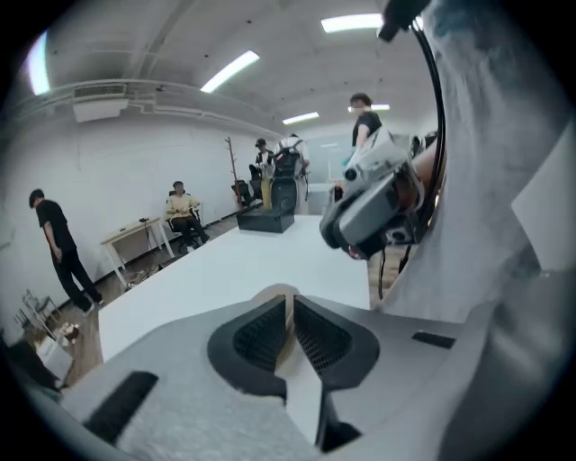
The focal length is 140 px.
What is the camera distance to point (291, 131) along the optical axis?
4255 mm

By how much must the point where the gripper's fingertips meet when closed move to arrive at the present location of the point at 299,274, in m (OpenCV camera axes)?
(0.016, 0.059, 0.217)

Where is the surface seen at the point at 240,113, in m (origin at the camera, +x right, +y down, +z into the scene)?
(-1.354, -3.205, 2.985)

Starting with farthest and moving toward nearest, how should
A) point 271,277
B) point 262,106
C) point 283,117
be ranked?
point 283,117 > point 262,106 > point 271,277

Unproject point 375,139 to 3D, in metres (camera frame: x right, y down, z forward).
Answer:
(0.113, -0.118, 0.142)

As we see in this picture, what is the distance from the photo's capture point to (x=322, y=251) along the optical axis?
40.8 centimetres

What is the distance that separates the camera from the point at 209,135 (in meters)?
2.743

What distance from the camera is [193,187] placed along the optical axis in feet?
9.052

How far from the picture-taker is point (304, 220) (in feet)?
2.212

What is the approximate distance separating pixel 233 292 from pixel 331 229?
11.00 inches

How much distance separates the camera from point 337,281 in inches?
11.34

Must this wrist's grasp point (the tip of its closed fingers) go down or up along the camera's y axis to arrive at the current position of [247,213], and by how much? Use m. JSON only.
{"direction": "up", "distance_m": 0.125}

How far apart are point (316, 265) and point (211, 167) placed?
3761mm

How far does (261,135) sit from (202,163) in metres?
2.448

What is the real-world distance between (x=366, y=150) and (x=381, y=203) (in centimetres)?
10.1

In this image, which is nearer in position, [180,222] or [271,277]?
[271,277]

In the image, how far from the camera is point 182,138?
2219mm

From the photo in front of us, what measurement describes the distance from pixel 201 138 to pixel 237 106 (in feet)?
4.406

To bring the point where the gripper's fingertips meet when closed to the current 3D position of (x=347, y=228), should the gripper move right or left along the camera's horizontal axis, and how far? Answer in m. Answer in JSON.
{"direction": "right", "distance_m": 0.034}

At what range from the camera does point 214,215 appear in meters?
3.364

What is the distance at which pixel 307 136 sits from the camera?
4.117 metres

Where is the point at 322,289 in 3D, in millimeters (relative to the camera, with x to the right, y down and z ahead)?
(71, 129, 273)

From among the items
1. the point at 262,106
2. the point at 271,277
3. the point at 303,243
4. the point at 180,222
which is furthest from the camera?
the point at 262,106

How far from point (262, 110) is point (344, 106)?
8.377 ft

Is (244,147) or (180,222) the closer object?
(180,222)

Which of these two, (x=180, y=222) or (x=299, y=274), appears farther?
(x=180, y=222)

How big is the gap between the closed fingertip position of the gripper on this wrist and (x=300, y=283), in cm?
20.2
